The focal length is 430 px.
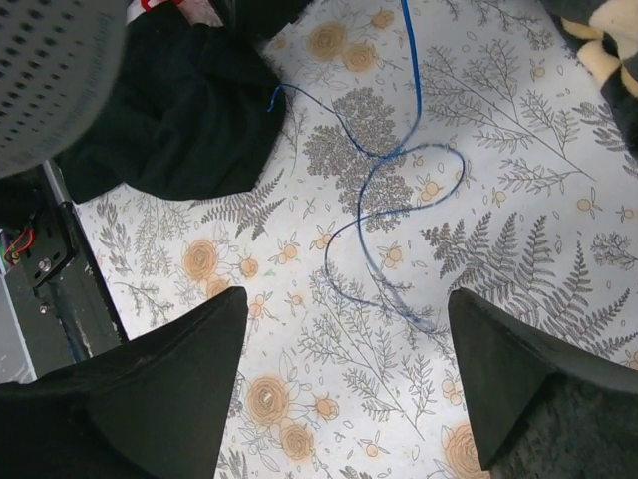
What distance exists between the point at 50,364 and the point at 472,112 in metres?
0.50

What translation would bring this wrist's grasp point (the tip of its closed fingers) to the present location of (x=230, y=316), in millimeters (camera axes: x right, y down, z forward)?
(-37, 3, -17)

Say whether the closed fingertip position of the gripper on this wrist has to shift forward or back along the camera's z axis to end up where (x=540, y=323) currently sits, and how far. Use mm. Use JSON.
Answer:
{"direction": "forward", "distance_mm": 137}

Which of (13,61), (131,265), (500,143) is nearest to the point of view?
(13,61)

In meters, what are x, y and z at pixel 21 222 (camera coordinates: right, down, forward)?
(-0.341, -0.020, 0.518)

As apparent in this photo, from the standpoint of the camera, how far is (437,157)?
33.8 centimetres

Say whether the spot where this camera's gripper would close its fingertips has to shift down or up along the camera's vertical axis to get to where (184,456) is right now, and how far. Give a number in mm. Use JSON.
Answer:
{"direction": "down", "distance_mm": 28}

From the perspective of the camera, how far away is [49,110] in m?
0.12

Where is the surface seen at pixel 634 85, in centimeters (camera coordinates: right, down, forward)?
(19.9, -9.7, 25.6)

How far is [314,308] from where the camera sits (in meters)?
0.36

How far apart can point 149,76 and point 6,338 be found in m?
0.35

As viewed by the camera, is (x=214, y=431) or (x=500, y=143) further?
(x=500, y=143)

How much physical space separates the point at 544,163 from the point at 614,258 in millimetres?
82

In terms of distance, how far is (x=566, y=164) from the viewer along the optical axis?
0.970 feet

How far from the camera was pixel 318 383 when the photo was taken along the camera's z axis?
1.147ft

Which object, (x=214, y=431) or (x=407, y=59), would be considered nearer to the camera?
(x=214, y=431)

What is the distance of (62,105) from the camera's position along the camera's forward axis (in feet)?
0.38

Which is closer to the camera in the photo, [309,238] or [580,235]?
[580,235]

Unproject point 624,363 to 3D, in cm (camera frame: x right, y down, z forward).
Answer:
(19.7, 8.0, 26.1)

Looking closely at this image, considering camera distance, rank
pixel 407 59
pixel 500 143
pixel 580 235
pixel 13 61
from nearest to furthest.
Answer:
pixel 13 61 < pixel 580 235 < pixel 500 143 < pixel 407 59

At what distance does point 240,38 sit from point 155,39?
11.8cm

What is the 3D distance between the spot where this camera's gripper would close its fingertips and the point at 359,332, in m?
0.20

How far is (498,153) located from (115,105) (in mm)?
355

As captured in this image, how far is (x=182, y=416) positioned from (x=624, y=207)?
0.30 metres

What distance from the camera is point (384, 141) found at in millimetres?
360

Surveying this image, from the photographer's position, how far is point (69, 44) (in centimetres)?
10.2

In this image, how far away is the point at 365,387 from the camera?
0.33 metres
